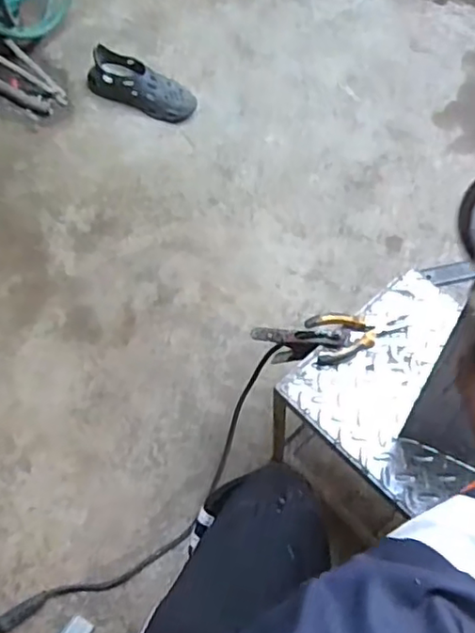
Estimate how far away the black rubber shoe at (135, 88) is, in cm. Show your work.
Edge pixels: (90, 67), (195, 112)
True size across the view ≈ 28.0 cm
Size in pixels = √((195 − 90)² + (112 − 67)²) = 114 px
Focal length ≈ 610 px
Distance from the camera = focal length × true size ÷ size in pixels = 610 × 28.0 ÷ 114 = 149.8 cm
